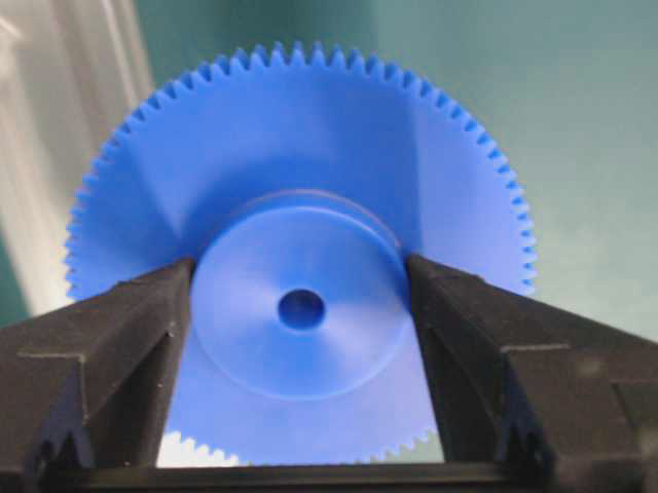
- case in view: no
